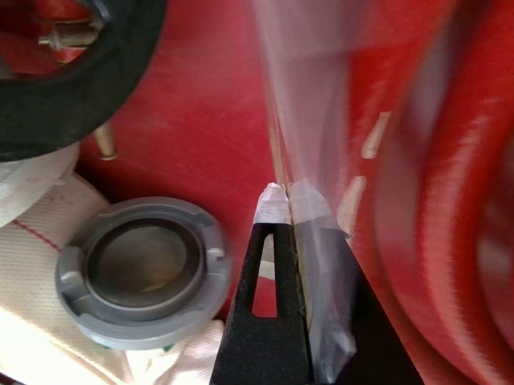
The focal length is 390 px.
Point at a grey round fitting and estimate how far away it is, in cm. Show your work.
Location: (145, 259)
Edges: (57, 295), (228, 253)
Size in the image = sqrt((228 - 57)^2 + (295 - 253)^2) = 176 px
Physical size: about 10.5 cm
Distance from the camera = focal length * physical size / size in the image = 390 * 10.5 / 176 = 23.3 cm
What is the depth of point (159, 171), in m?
0.26
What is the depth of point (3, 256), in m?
0.23
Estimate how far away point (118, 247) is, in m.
0.26
